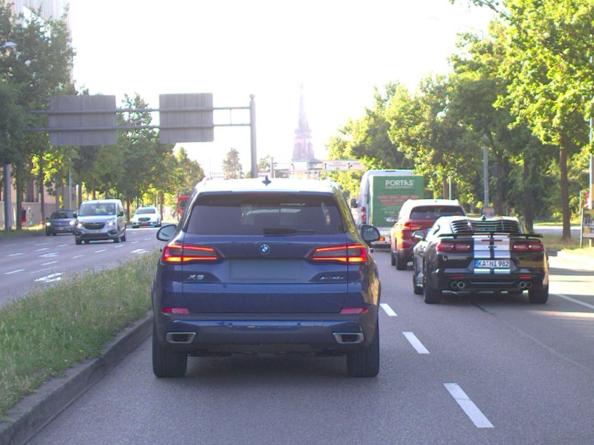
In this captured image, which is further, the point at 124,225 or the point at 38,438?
the point at 124,225

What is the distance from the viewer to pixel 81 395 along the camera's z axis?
1338cm

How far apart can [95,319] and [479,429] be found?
7.53 m

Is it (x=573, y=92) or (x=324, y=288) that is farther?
(x=573, y=92)

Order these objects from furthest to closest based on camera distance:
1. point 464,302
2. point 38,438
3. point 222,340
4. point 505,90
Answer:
1. point 505,90
2. point 464,302
3. point 222,340
4. point 38,438

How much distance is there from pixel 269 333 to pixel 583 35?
3292 cm

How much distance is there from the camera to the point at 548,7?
4541 cm

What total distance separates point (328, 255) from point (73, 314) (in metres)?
6.21

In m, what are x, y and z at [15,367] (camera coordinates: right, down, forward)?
(-2.19, 1.12, 13.68)

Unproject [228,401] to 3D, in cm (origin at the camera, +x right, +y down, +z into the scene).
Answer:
(-53, 139, 1371)

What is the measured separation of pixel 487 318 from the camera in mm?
23456

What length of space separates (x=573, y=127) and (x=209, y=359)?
43583 millimetres

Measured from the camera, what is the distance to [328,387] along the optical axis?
580 inches

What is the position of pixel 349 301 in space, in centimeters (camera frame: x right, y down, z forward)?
(42, 63, 1401)

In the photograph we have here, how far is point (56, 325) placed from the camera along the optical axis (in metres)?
17.6

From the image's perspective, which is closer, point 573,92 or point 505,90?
point 573,92

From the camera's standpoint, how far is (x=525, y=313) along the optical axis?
24418 millimetres

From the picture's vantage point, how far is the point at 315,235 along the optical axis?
1406cm

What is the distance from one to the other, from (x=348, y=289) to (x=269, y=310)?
2.17 ft

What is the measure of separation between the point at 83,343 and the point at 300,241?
115 inches

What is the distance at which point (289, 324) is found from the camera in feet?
45.7

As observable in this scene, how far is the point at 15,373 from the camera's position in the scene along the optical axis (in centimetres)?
1331

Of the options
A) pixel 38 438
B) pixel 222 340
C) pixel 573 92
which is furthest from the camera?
pixel 573 92
